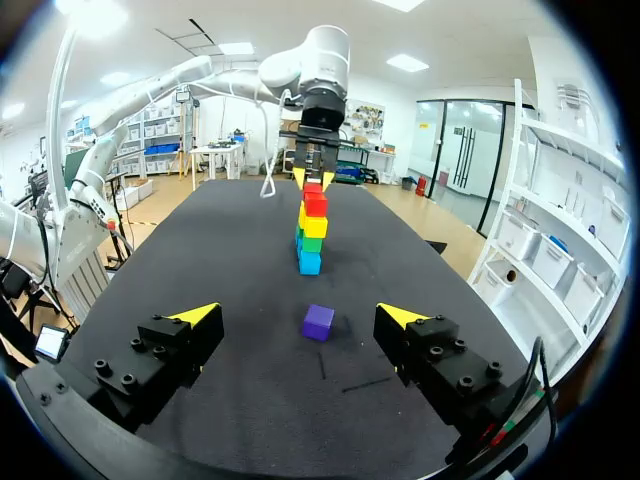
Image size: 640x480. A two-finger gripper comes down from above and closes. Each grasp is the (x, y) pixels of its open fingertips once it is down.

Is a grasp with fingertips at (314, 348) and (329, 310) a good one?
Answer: Yes

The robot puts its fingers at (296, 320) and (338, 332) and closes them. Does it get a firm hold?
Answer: Yes

